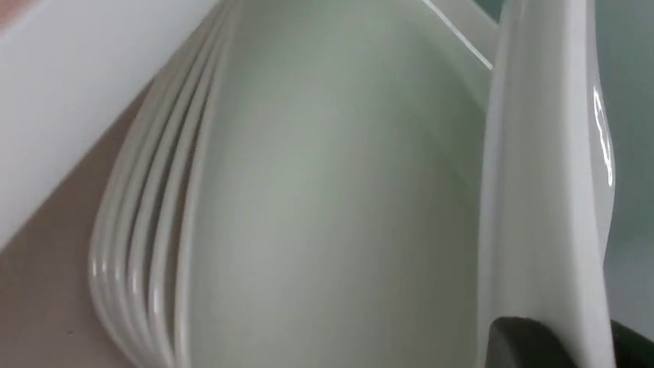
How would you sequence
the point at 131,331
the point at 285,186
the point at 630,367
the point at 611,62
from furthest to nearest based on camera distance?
the point at 611,62, the point at 285,186, the point at 131,331, the point at 630,367

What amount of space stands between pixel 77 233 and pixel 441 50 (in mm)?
194

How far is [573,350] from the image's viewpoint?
4.14 inches

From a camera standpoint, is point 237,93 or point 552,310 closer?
point 552,310

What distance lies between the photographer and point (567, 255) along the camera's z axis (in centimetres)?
11.0

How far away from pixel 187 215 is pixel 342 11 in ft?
0.438

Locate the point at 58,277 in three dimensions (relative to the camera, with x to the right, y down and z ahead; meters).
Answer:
(-0.091, 0.032, 0.230)

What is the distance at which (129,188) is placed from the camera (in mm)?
215

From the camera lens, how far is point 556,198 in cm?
11.5

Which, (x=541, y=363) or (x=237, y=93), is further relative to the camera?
(x=237, y=93)

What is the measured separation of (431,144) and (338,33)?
0.071 m

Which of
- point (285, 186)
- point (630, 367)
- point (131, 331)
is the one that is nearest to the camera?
point (630, 367)

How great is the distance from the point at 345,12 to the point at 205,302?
14.8 centimetres

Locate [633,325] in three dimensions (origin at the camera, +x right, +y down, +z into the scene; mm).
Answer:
(190, 88, 437)

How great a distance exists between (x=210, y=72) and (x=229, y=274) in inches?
2.66

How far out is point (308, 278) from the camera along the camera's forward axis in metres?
0.263

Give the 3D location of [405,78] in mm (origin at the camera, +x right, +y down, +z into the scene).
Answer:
(37, -49, 322)

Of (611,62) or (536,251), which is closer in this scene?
(536,251)

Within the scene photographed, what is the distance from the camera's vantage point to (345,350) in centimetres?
26.8

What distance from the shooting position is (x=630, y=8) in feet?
1.193

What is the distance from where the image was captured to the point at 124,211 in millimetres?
213

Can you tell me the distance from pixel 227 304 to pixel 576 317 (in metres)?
0.140

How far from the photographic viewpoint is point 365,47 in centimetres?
30.7
